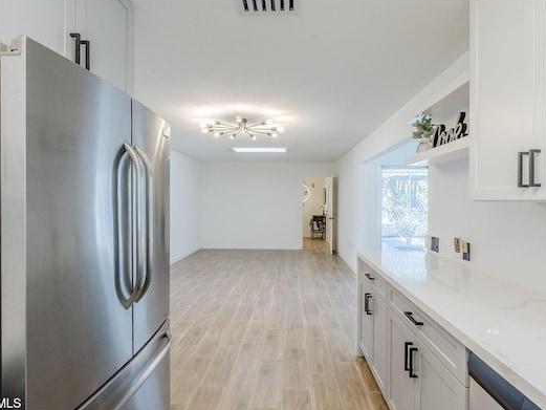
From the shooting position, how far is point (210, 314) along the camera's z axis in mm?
3628

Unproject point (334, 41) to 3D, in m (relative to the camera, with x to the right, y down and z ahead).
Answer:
(0.41, -1.08, 1.92)

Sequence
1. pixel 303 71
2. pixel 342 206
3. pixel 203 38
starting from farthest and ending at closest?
pixel 342 206 > pixel 303 71 > pixel 203 38

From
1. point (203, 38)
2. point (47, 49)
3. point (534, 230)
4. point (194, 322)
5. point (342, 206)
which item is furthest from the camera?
point (342, 206)

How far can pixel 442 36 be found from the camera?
6.03ft

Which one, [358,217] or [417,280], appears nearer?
[417,280]

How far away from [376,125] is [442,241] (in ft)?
7.06

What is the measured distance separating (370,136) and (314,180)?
7.17 metres

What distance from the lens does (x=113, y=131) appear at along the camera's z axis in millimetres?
977

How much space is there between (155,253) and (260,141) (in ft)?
13.9

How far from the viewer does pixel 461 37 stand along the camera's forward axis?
1.84 meters

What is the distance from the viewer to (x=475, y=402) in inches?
39.8

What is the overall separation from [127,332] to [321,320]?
2.74 meters

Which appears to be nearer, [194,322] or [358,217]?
[194,322]

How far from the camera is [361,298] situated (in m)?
2.58

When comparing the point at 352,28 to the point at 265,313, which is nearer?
the point at 352,28

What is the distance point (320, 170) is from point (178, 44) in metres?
6.66

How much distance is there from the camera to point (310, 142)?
5.35 metres

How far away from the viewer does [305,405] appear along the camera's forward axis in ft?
6.67

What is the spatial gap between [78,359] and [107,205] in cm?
44

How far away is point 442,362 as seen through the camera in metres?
1.21

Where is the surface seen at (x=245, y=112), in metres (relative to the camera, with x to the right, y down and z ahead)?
(-0.33, -1.12, 3.57)

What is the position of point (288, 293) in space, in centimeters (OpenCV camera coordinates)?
(24, 132, 445)
